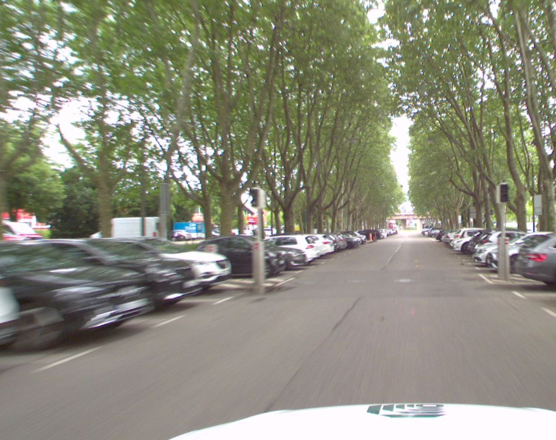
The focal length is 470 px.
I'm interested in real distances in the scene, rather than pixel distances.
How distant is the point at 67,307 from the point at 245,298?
4833 millimetres

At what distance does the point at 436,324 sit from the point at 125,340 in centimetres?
471

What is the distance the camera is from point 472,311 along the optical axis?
785 centimetres

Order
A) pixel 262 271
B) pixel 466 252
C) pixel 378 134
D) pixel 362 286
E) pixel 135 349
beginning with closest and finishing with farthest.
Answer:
pixel 135 349 → pixel 362 286 → pixel 262 271 → pixel 466 252 → pixel 378 134

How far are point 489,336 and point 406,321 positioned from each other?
157cm

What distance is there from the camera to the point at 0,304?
661cm

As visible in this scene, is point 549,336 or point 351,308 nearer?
point 549,336

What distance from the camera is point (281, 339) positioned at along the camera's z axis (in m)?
6.83

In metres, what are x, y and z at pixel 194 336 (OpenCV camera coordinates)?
(-1.14, 1.74, 7.66)

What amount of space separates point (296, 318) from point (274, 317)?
38 centimetres

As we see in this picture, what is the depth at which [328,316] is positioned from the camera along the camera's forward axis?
27.4 feet

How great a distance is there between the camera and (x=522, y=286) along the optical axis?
11.0 m

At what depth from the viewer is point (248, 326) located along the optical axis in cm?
803

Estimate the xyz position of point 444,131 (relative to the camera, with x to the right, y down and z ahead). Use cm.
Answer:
(1847, -979, 4919)

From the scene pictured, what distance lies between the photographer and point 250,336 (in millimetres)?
7264

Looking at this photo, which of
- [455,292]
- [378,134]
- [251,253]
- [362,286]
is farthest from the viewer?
[378,134]

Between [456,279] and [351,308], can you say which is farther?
[456,279]

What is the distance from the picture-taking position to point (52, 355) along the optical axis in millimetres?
7201

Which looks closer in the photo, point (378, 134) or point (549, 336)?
point (549, 336)

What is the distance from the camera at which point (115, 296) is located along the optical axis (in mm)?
8174

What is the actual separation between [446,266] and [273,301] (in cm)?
1015

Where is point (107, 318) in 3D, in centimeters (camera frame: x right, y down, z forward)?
(-238, 145, 790)

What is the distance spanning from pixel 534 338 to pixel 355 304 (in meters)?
4.20
